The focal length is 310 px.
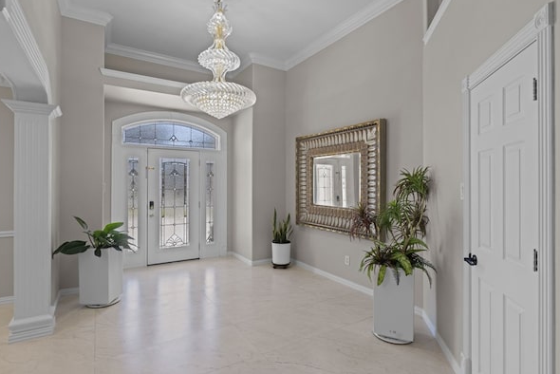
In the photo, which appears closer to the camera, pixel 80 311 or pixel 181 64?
pixel 80 311

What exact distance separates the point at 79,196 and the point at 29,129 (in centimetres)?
134

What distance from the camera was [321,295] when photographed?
3865mm

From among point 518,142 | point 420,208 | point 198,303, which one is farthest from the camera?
point 198,303

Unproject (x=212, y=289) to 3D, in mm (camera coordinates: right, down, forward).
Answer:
(-880, 1331, 4038)

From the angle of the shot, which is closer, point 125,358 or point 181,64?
point 125,358

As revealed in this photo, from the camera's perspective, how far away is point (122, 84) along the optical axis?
432 centimetres

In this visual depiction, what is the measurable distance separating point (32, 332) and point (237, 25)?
408cm

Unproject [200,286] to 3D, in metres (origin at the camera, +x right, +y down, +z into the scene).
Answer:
(-1.07, 1.33, 4.18)

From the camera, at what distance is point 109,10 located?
12.5ft

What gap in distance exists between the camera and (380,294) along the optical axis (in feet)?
8.99

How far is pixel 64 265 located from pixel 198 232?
222 cm

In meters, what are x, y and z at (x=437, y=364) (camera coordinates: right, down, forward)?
(1.20, 1.35, 2.42)

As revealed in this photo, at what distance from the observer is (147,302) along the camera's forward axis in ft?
11.8

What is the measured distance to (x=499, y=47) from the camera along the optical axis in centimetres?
172

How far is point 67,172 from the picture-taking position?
378 cm

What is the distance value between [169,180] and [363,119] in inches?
134

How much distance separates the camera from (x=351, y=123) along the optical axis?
13.7 feet

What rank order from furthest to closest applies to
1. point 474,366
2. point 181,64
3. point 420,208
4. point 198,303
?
point 181,64 → point 198,303 → point 420,208 → point 474,366

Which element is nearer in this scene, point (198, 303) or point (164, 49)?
point (198, 303)

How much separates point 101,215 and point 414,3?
4.46 m

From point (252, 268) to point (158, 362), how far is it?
273 centimetres

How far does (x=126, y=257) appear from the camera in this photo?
5076mm
